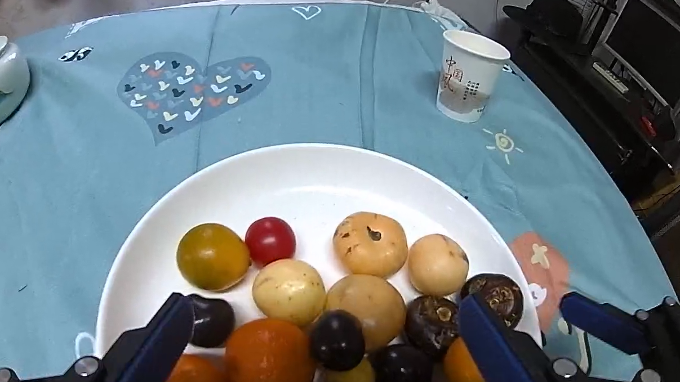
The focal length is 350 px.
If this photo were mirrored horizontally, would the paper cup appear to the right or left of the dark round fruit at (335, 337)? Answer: Left
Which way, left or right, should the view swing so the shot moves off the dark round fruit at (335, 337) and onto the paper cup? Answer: Right
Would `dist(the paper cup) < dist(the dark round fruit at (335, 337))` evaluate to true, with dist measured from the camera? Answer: No
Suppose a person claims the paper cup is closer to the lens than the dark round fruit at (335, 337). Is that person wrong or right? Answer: Wrong
